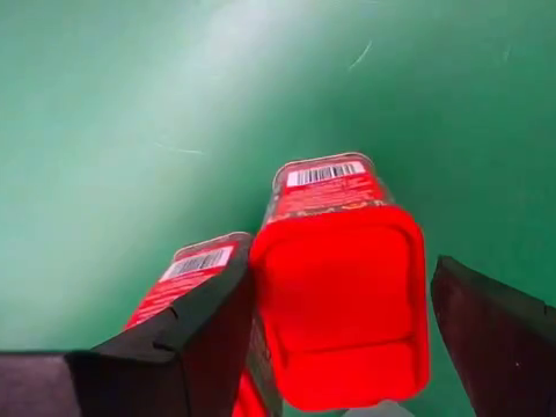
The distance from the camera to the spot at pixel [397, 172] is 170mm.
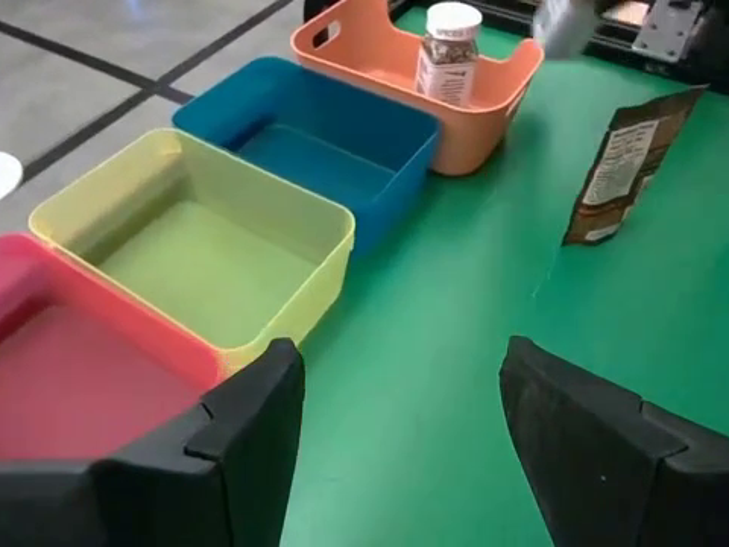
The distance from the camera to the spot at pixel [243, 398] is 74mm.
